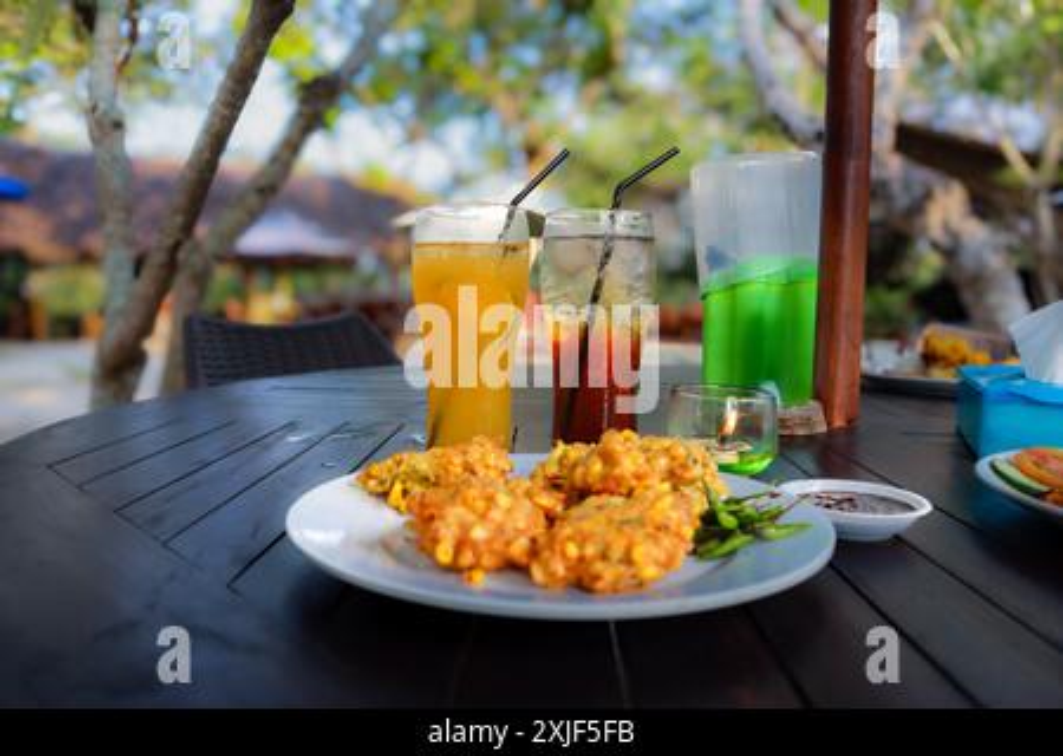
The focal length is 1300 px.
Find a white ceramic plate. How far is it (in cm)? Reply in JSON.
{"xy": [509, 591], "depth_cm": 51.2}
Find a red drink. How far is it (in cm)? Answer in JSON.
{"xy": [603, 301], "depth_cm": 77.3}
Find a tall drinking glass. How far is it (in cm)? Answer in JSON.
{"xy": [759, 270], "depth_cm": 86.4}
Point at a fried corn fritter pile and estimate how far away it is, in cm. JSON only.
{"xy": [556, 506], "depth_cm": 57.3}
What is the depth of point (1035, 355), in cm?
75.6
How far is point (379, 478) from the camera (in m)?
0.619
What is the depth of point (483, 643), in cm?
50.8
